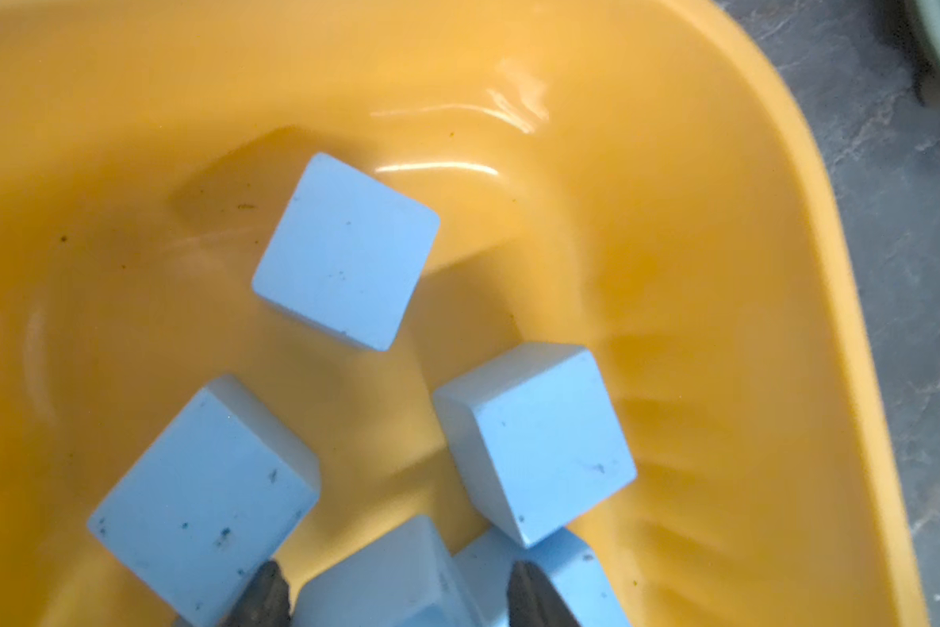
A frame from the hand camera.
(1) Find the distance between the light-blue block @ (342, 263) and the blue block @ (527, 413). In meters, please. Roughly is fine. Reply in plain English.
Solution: The estimated distance from the blue block @ (527, 413) to the light-blue block @ (342, 263) is 0.05 m.
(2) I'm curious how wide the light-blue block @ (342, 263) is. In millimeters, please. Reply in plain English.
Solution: The light-blue block @ (342, 263) is roughly 29 mm across.
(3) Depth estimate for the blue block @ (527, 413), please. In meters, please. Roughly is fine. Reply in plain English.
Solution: The camera sees the blue block @ (527, 413) at a depth of 0.11 m.
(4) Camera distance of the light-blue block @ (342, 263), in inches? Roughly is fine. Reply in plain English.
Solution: Seen from the camera, the light-blue block @ (342, 263) lies at a depth of 4 in.
